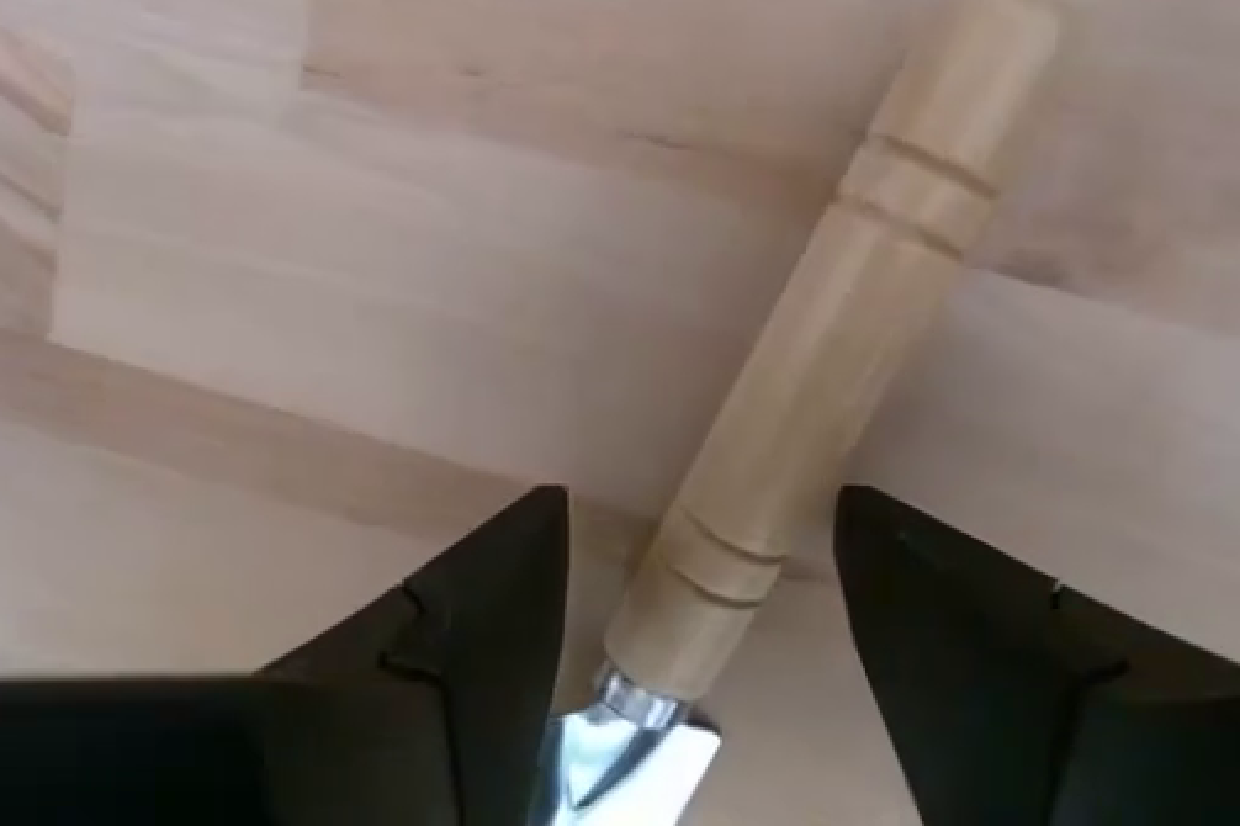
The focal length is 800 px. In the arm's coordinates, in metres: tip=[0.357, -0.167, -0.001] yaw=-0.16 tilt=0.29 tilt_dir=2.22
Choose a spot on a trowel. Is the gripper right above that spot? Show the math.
Trowel: at (827, 368)
Going straight down, the gripper lands at: (709, 528)
Gap right in the picture ≈ 0.015 m
Gap up in the picture ≈ 0.023 m
Picture right, in the arm's axes = (cos(yaw), sin(yaw)) = (cos(-0.16), sin(-0.16)) = (0.987, -0.159)
Picture up, in the arm's axes = (-sin(yaw), cos(yaw)) = (0.159, 0.987)
Move = gap right × picture right + gap up × picture up = 0.015 × (0.987, -0.159) + 0.023 × (0.159, 0.987) = (0.018, 0.020) m
Goal = tip + move = (0.357, -0.167) + (0.018, 0.020) = (0.375, -0.147) m
Distance to move = √(0.018² + 0.020²) = 0.027 m
Lined up (within 0.02 m)? 0.027 ≥ 0.02, so no
